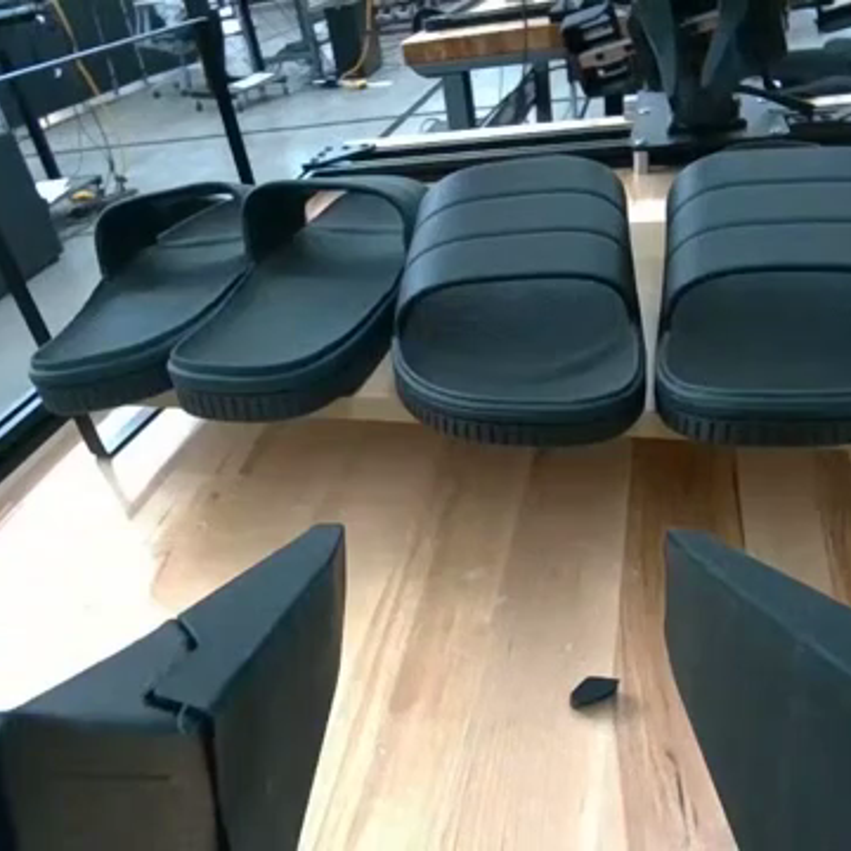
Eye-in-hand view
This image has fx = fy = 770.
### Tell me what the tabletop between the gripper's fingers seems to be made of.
It seems to be made of wood.

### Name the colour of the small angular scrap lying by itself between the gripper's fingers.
The small scrap is black.

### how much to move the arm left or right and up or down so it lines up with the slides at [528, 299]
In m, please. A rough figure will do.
right 0.02 meters; up 0.00 meters

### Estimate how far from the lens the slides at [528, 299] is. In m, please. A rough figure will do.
0.29 meters

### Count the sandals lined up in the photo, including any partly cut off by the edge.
Four sandals

